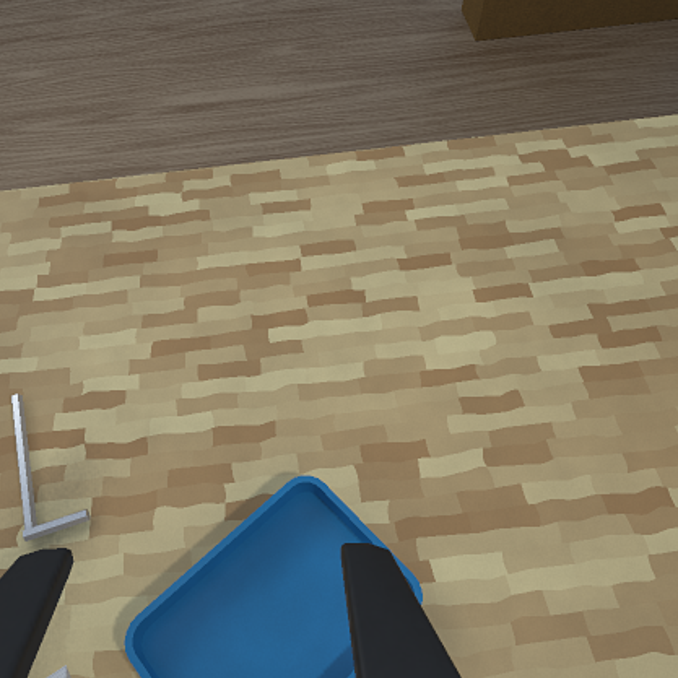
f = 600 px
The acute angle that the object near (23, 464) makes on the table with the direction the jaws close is 72°.
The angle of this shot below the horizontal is 58°.
